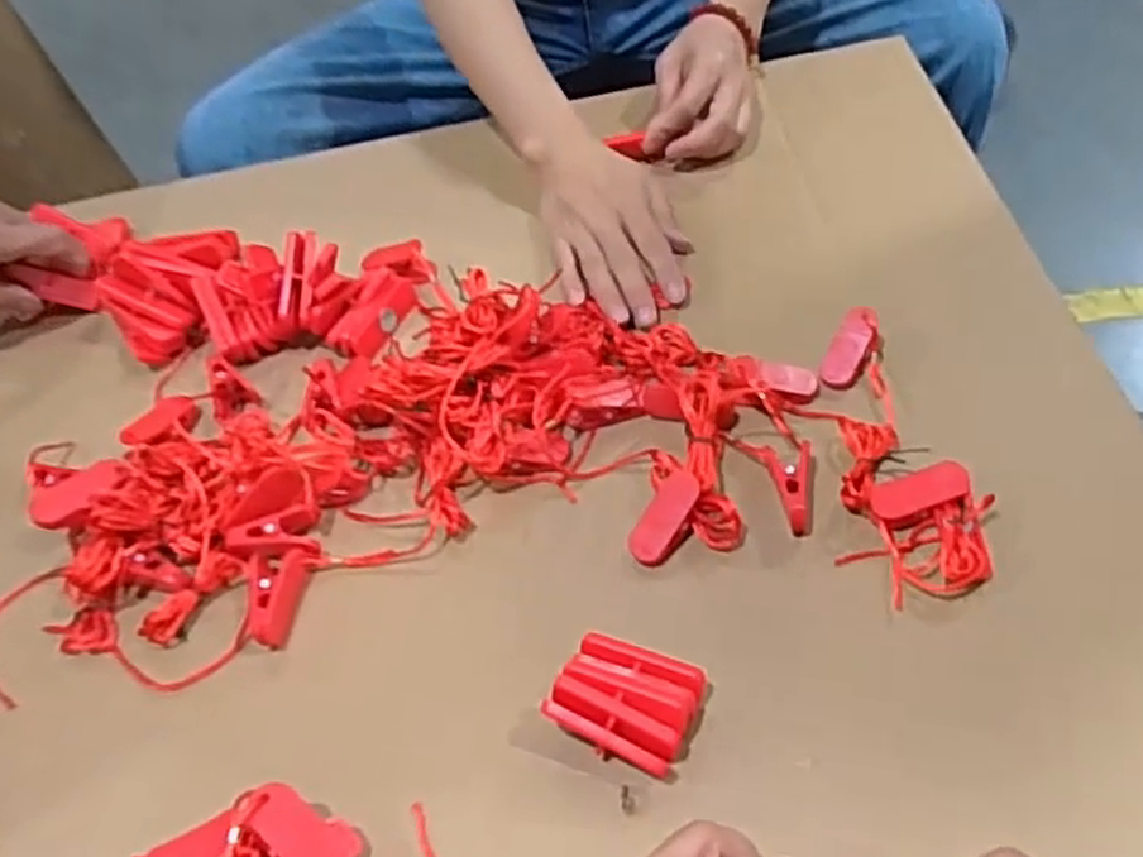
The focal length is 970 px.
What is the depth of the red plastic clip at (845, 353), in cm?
53.8
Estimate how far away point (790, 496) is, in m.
0.475
